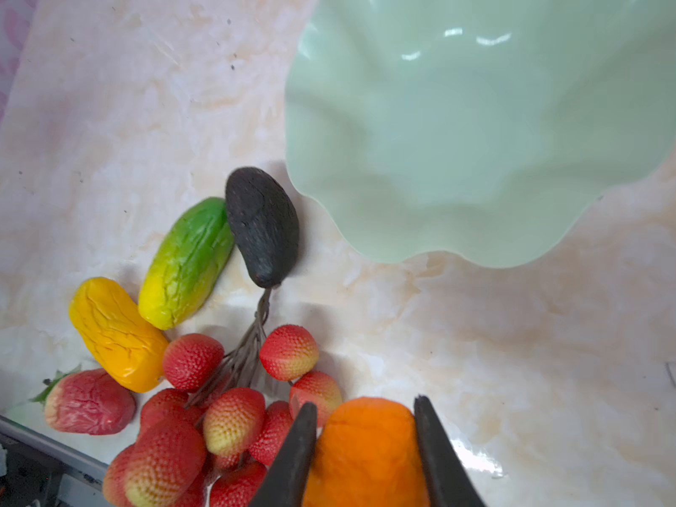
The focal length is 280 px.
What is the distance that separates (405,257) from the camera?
0.15 meters

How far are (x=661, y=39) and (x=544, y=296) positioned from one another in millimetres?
135

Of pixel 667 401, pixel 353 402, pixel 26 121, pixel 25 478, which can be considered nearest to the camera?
pixel 353 402

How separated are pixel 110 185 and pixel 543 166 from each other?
44.7 centimetres

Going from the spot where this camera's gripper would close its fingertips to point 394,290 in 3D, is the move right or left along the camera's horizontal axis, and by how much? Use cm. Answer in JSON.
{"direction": "right", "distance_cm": 3.7}

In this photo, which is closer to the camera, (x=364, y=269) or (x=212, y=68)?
(x=364, y=269)

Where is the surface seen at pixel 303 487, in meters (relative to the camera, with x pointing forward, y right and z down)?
(0.073, -0.008, 0.055)

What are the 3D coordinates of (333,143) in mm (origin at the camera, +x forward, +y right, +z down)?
(231, -2, -83)

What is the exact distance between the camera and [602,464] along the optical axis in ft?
0.50

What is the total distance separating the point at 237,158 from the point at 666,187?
1.107ft

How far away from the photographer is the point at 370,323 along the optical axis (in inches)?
8.56

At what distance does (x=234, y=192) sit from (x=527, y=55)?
227 millimetres

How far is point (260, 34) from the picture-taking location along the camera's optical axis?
31.5 cm

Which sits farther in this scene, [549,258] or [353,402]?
[549,258]

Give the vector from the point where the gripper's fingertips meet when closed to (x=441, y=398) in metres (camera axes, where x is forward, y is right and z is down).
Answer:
(0.096, 0.065, 0.043)

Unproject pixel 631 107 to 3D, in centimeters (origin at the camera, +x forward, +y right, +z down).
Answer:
(12.7, 14.3, -6.7)

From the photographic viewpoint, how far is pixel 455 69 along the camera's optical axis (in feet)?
0.71

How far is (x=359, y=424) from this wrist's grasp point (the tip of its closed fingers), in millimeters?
18

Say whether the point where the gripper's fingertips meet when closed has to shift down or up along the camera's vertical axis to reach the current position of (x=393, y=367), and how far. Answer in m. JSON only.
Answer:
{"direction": "down", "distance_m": 0.028}

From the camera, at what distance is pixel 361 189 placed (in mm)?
204

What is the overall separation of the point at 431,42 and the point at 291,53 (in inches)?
5.60

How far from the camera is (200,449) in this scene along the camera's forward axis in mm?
175

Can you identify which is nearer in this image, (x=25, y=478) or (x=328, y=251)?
(x=328, y=251)

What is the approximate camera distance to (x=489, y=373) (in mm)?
181

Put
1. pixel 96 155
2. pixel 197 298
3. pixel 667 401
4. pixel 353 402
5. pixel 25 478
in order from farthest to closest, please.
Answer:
1. pixel 96 155
2. pixel 25 478
3. pixel 197 298
4. pixel 667 401
5. pixel 353 402

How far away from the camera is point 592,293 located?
166mm

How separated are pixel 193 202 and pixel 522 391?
0.33 metres
